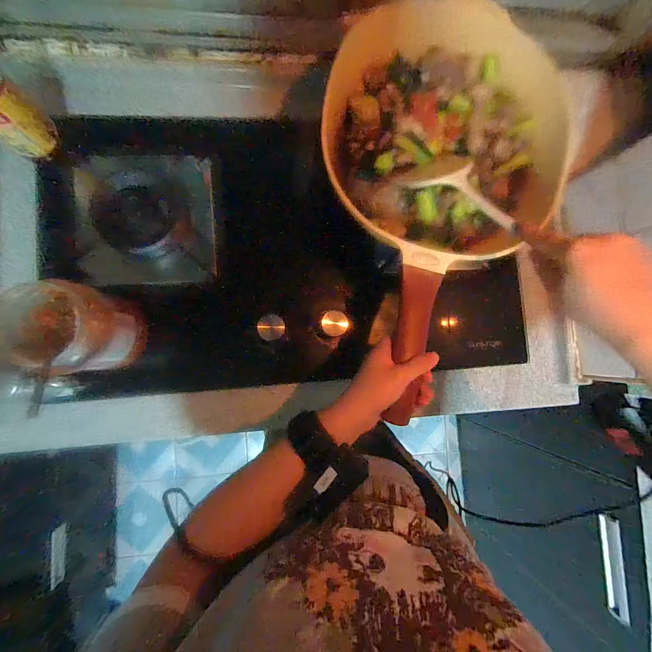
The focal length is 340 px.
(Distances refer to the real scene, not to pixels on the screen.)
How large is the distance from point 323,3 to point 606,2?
16.73 inches

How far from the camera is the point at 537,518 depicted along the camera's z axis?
888mm

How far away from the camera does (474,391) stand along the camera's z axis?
0.568m

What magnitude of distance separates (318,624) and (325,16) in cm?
71.8

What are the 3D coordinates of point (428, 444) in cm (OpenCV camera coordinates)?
(38.1, 44.3, 126.4)

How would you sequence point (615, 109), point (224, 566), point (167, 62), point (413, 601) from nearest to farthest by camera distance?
point (413, 601) → point (224, 566) → point (167, 62) → point (615, 109)

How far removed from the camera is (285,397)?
54.4 cm

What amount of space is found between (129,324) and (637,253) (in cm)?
52.8

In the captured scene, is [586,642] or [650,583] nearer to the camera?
[650,583]

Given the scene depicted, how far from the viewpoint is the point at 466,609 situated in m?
0.228

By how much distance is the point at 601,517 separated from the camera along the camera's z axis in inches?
27.05

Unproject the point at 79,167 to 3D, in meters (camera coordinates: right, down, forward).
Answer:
(-0.357, -0.230, 0.490)

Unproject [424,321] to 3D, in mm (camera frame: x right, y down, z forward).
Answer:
(114, -5, 391)

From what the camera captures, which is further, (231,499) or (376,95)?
(376,95)

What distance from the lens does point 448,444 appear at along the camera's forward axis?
1.261 m

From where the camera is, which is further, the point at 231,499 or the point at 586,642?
the point at 586,642

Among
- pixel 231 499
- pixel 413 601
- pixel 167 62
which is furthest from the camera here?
pixel 167 62

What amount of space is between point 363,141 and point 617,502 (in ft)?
2.618

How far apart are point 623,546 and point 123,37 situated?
1.210m

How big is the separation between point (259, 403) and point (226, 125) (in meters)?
0.434

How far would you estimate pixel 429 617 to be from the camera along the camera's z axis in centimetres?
22.2

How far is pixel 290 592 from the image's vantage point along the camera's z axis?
22.9cm

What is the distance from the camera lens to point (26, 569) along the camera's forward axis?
667mm
